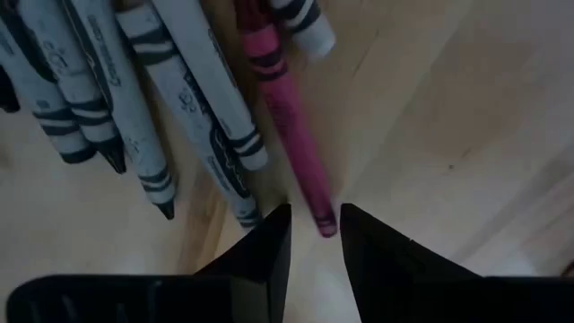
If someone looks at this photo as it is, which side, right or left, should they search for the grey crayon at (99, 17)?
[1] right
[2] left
[2] left
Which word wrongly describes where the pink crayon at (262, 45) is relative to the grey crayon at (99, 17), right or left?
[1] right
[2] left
[2] left
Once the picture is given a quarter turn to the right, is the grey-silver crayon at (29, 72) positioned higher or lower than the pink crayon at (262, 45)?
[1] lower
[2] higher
[2] higher
